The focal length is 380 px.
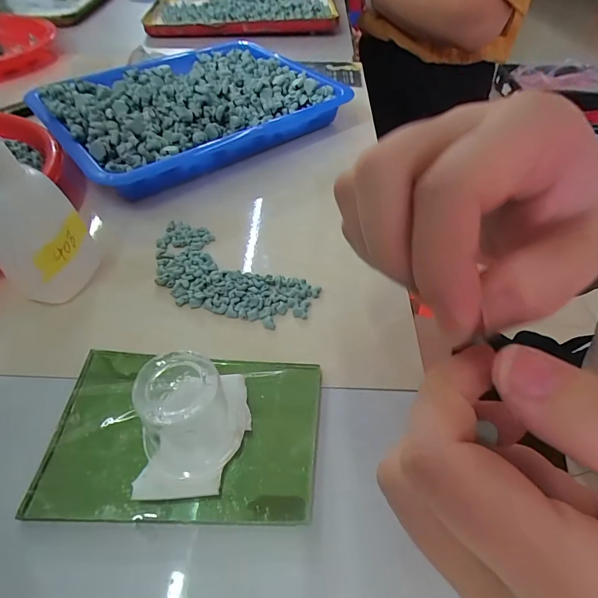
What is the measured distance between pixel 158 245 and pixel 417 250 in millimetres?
172

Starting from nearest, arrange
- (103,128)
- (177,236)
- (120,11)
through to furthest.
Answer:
(177,236), (103,128), (120,11)

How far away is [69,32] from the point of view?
485 mm

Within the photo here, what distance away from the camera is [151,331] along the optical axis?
19.0cm

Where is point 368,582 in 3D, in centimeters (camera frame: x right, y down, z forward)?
(2.3, 9.6, 13.0)

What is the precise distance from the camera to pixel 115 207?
251 millimetres

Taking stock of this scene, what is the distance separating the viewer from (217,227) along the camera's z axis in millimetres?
242

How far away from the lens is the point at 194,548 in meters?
0.132

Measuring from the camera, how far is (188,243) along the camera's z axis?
0.230 metres

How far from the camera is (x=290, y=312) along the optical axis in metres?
0.200

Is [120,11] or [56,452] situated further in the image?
[120,11]

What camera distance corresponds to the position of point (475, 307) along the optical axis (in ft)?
0.318

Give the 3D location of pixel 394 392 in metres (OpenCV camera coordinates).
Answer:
(0.042, 0.042, 0.171)

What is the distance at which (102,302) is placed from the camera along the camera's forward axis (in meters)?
0.203

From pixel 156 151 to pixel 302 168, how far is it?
0.102m

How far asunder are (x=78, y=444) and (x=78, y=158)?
184 mm

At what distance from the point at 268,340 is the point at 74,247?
0.361 feet

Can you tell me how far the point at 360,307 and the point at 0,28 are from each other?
0.547m

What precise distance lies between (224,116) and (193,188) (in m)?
0.071

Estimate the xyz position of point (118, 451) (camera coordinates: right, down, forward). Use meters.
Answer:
(-0.069, 0.058, 0.147)

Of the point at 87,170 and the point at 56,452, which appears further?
the point at 87,170

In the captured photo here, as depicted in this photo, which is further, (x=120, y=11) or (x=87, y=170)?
(x=120, y=11)

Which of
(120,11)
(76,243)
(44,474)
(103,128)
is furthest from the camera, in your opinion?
(120,11)
